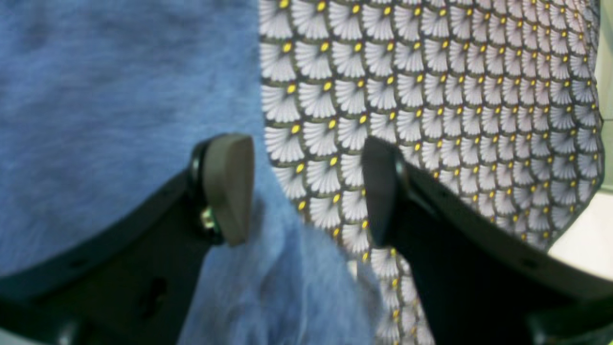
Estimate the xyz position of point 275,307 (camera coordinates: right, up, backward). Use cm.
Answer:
(-1.7, -7.3, -14.2)

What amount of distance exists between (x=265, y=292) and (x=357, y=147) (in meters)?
0.120

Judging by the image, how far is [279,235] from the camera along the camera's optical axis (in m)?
0.151

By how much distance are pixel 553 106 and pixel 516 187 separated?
0.103 meters

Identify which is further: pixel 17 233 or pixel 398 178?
pixel 17 233

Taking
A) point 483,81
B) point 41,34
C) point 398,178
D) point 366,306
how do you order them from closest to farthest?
1. point 398,178
2. point 41,34
3. point 366,306
4. point 483,81

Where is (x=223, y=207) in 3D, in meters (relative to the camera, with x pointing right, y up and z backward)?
(-0.026, -0.011, -0.084)

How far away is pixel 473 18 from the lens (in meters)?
0.233

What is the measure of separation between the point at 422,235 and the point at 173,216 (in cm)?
7.1

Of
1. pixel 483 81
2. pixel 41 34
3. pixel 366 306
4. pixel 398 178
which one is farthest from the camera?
pixel 483 81

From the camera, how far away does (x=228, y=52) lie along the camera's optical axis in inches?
6.32

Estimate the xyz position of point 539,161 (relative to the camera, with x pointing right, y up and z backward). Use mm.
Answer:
(261, 13, -292)

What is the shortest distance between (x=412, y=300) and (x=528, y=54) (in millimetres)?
275

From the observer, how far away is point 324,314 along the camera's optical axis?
16.2 cm

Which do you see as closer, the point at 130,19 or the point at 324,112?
the point at 130,19

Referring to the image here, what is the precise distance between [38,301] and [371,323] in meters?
0.176

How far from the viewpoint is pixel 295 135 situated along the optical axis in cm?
18.3

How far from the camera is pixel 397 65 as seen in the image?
207 millimetres

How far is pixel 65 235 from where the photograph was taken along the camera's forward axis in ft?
0.448

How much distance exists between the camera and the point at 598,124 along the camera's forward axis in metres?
0.296

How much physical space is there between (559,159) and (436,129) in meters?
0.186

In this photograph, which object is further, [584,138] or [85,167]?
[584,138]

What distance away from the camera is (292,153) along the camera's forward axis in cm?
18.3
